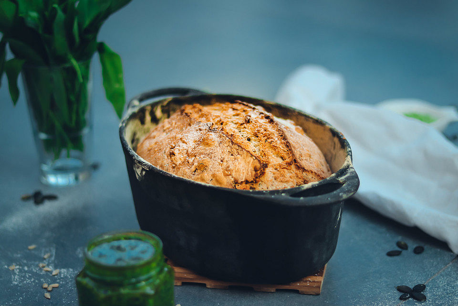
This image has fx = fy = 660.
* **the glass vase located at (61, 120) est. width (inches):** 3.1
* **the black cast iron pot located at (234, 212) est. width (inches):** 8.7
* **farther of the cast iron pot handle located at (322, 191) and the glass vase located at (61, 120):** glass vase
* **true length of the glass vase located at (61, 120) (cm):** 15.8
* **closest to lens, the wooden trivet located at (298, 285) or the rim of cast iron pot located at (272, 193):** rim of cast iron pot
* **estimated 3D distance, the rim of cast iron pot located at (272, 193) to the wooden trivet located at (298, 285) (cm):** 14.7
